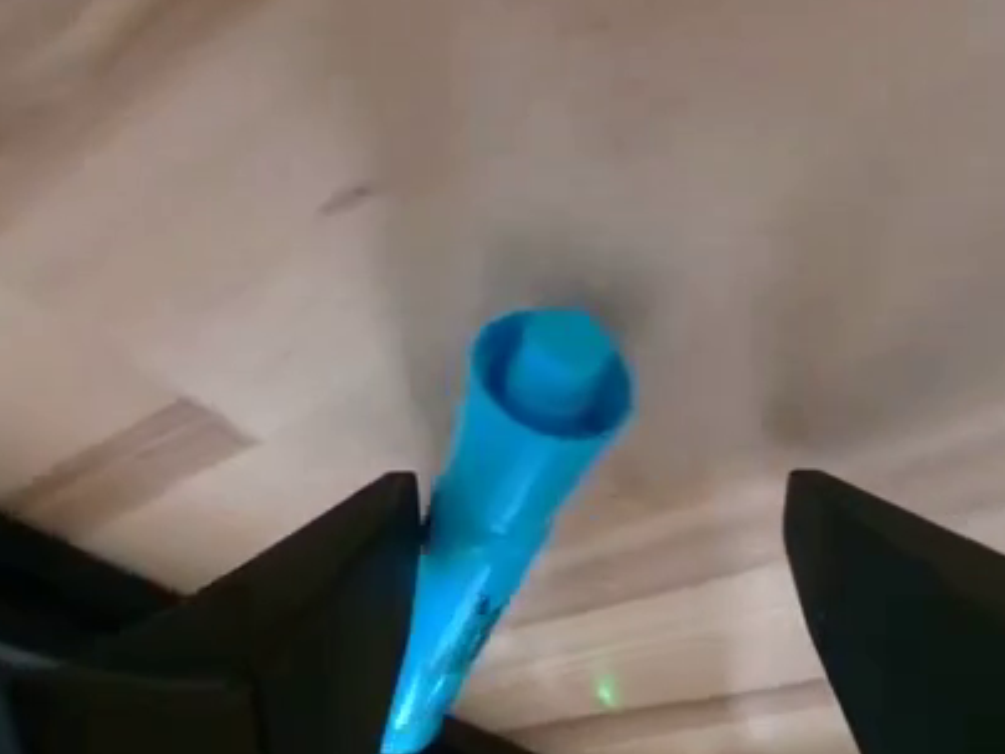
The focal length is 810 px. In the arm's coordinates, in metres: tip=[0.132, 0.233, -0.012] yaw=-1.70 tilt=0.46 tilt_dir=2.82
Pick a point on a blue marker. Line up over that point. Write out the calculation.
Blue marker: at (543, 414)
Where the gripper would land: (611, 483)
Error right in the image ≈ -0.009 m
Error up in the image ≈ 0.029 m
Image right, in the arm's axes = (cos(yaw), sin(yaw)) = (cos(-1.70), sin(-1.70)) = (-0.129, -0.992)
Image up, in the arm's axes = (-sin(yaw), cos(yaw)) = (0.992, -0.129)
Move = error right × image right + error up × image up = -0.009 × (-0.129, -0.992) + 0.029 × (0.992, -0.129) = (0.030, 0.005) m
Goal = tip + move = (0.132, 0.233) + (0.030, 0.005) = (0.162, 0.238) m
Length of the move = √(0.030² + 0.005²) = 0.030 m
Already lined up (within 0.02 m)? 0.030 ≥ 0.02, so no
